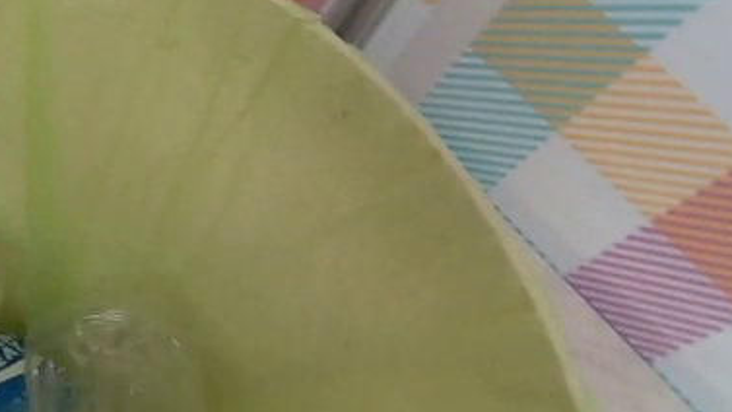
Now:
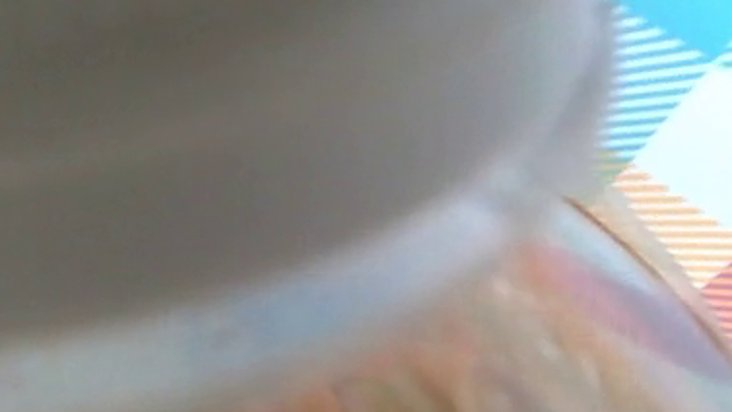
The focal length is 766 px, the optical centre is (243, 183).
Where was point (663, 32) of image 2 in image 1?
out of view
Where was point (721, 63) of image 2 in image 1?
out of view
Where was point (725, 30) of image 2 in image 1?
out of view
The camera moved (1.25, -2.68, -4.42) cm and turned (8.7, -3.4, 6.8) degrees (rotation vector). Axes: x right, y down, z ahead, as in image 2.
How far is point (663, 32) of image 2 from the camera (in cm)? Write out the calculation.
Same point in image 1: out of view, so can't triangulate
Estimated depth ~ 45.5 cm
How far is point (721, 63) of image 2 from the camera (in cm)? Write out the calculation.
Same point in image 1: out of view, so can't triangulate
Estimated depth ~ 44.1 cm
